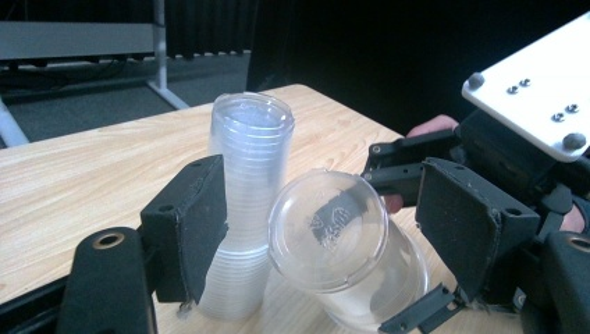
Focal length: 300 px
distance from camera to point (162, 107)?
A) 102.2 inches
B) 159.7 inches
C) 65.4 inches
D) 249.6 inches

C

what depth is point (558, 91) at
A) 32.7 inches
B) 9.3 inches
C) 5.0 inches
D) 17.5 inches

C

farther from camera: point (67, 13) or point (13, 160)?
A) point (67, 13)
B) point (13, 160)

A

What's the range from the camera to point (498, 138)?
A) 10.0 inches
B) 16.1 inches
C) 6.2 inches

C

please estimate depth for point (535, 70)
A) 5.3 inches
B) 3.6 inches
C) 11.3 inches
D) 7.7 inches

A

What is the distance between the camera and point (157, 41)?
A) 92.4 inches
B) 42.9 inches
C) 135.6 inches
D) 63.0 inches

D

